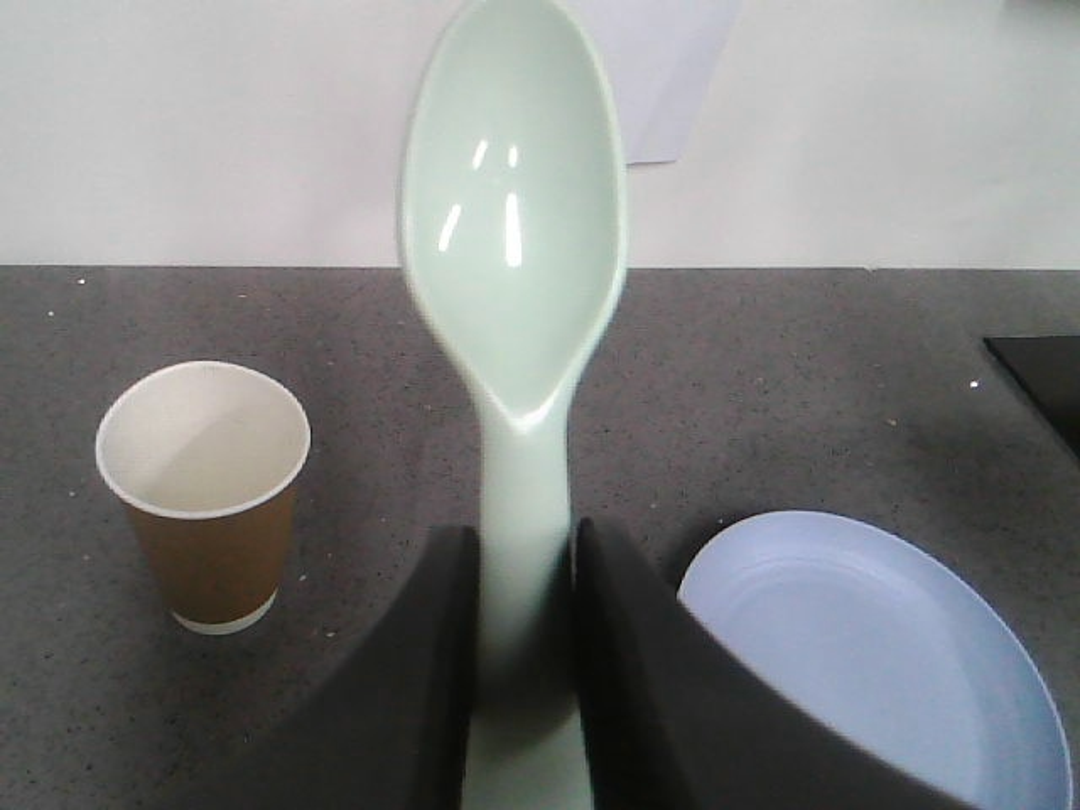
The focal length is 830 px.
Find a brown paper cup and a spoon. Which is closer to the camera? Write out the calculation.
Brown paper cup: pixel (205, 442), depth ≈ 42.5 cm
Spoon: pixel (512, 178), depth ≈ 13.9 cm
Depths: 13.9 < 42.5
Closer to the camera: spoon
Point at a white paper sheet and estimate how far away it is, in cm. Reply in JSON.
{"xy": [658, 46], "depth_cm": 57.6}
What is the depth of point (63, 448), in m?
0.506
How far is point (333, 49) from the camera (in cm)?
54.5
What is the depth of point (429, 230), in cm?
13.2
